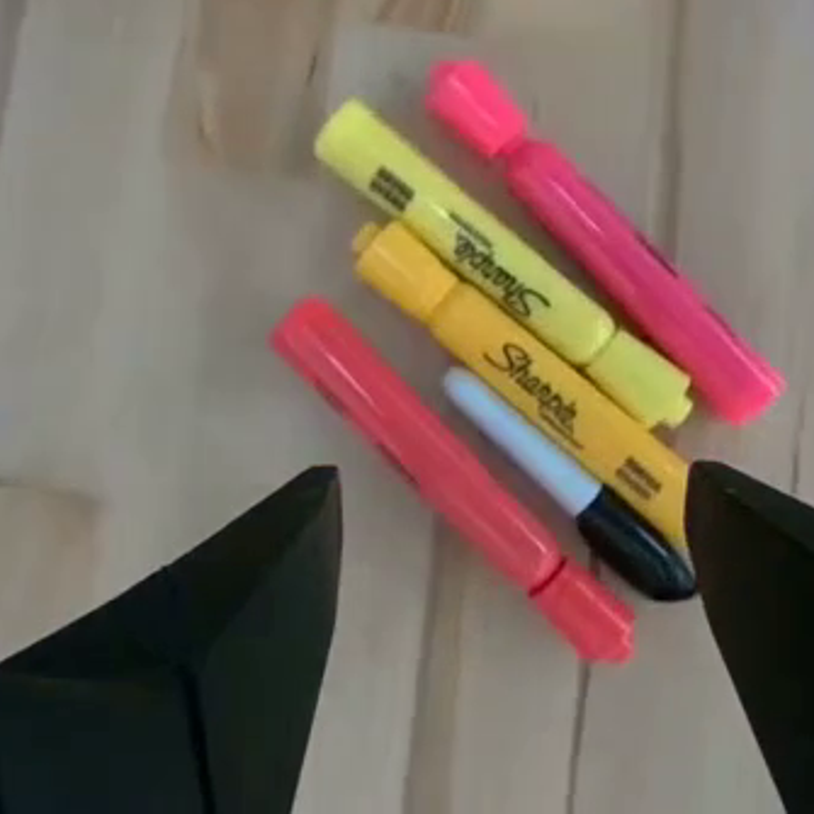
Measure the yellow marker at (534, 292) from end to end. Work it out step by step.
Physical size ≈ 12.1 cm
Endpoints: (328, 120), (684, 418)
Size in pixels = √((684 − 328)² + (418 − 120)²) = 464 px
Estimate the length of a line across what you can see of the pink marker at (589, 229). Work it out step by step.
Physical size ≈ 12.6 cm
Endpoints: (434, 68), (763, 409)
Size in pixels = √((763 − 434)² + (409 − 68)²) = 474 px
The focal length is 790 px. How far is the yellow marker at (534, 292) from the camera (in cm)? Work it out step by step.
Distance = focal length × physical size ÷ size in pixels = 790 × 12.1 ÷ 464 = 20.6 cm
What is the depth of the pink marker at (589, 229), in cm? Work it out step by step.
Distance = focal length × physical size ÷ size in pixels = 790 × 12.6 ÷ 474 = 21.0 cm
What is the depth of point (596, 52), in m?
0.229
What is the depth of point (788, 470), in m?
0.221
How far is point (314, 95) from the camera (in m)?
0.222
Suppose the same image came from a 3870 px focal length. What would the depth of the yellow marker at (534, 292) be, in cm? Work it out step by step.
Distance = focal length × physical size ÷ size in pixels = 3870 × 12.1 ÷ 464 = 100.9 cm
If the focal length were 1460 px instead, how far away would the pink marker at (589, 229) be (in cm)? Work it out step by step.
Distance = focal length × physical size ÷ size in pixels = 1460 × 12.6 ÷ 474 = 38.8 cm
